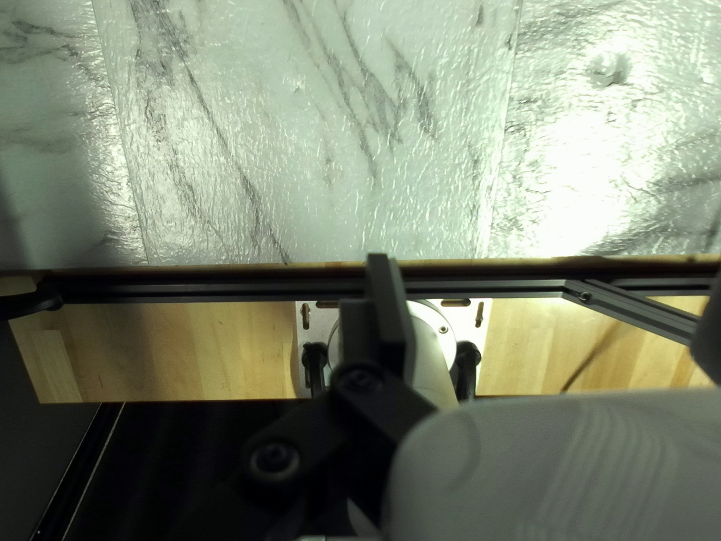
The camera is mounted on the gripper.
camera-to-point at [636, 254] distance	0.509 m
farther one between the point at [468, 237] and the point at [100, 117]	The point at [468, 237]
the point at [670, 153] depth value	0.464 m
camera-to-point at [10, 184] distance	0.443 m
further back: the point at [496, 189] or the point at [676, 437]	The point at [496, 189]
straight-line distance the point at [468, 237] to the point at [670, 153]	0.170 m
